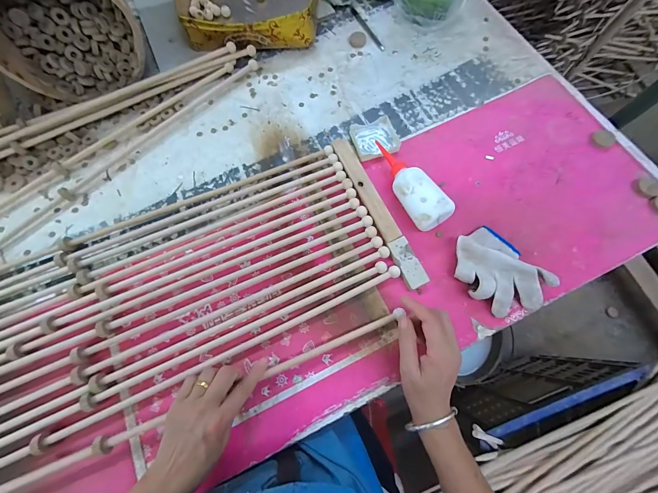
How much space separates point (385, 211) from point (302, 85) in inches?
12.76

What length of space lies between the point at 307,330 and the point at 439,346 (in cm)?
18.5

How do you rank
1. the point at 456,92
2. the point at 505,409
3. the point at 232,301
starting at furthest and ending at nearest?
1. the point at 505,409
2. the point at 456,92
3. the point at 232,301

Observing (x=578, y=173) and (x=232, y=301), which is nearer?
(x=232, y=301)

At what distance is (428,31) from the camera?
0.590 metres

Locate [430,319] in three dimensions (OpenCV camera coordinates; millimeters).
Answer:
(126, 91, 350)

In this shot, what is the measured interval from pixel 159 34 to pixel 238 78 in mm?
223

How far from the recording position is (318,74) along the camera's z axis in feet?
1.892

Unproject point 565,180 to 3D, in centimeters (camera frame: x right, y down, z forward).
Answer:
(40.6, -11.3, 48.4)

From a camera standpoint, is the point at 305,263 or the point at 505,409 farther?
the point at 505,409

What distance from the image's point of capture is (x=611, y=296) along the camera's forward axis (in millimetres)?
1026

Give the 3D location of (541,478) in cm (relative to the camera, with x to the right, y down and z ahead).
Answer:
(40.8, 44.7, 54.2)

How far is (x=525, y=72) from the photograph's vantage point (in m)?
0.558

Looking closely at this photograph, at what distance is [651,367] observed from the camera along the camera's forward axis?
1.935 ft

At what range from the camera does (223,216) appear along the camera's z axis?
1.598ft

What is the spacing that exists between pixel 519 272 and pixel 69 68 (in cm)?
84.5

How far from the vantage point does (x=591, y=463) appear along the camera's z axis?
550mm

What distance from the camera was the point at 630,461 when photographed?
54.5cm

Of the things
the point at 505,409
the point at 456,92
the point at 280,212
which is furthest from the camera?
the point at 505,409

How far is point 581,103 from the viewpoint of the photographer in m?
0.526

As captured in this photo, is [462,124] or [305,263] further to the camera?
[462,124]

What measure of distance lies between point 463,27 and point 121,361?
0.882 m

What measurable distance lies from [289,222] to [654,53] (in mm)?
1598
